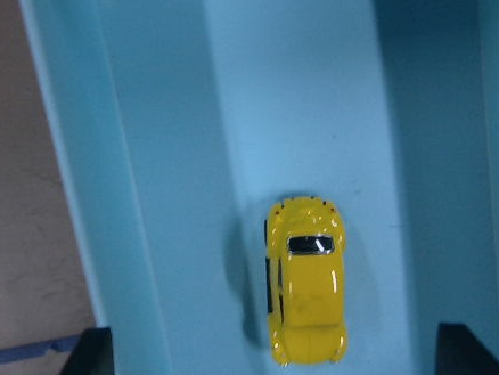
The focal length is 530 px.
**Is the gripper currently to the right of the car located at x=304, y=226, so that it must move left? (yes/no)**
No

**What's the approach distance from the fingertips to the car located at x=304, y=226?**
~0.139 m

